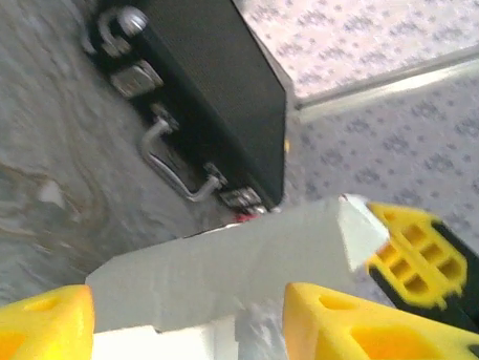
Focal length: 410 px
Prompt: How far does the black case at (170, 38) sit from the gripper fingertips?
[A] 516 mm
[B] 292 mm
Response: [B] 292 mm

